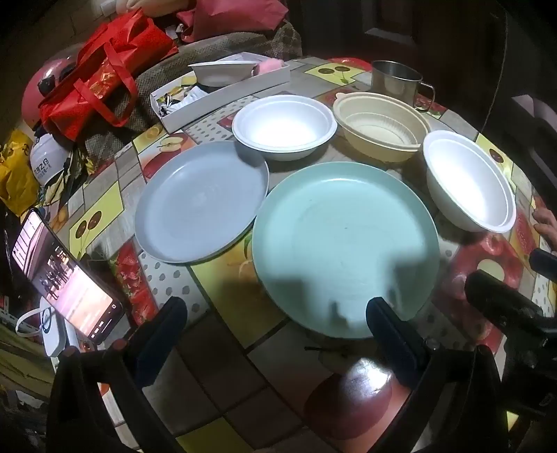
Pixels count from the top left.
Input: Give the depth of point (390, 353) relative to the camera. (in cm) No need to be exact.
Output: Somewhere near 7 cm.
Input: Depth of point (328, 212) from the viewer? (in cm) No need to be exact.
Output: It's 22 cm away.
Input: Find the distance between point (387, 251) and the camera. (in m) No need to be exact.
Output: I'd say 0.19 m.
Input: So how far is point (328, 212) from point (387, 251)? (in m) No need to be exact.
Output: About 0.07 m, straight-line.
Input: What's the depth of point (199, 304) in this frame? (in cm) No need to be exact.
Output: Depth: 19 cm.
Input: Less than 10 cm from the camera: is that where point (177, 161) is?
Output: no
